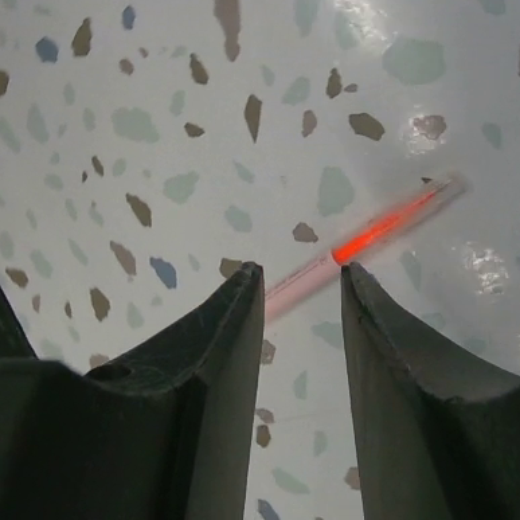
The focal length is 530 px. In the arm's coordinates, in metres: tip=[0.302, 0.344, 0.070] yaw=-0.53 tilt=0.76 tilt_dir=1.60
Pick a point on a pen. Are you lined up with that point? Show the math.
Pen: at (370, 233)
Where the gripper would land, going straight down: (369, 220)
Gap right in the image ≈ 0.000 m
Gap up in the image ≈ -0.006 m
Image right, in the arm's axes = (cos(yaw), sin(yaw)) = (cos(-0.53), sin(-0.53)) = (0.863, -0.506)
Image up, in the arm's axes = (-sin(yaw), cos(yaw)) = (0.506, 0.863)
Move = gap right × image right + gap up × image up = 0.000 × (0.863, -0.506) + (-0.006) × (0.506, 0.863) = (-0.003, -0.005) m
New position = tip + move = (0.302, 0.344) + (-0.003, -0.005) = (0.299, 0.339) m
Distance to move = √((-0.003)² + (-0.005)²) = 0.006 m
Lined up (within 0.02 m)? 0.006 < 0.02, so yes
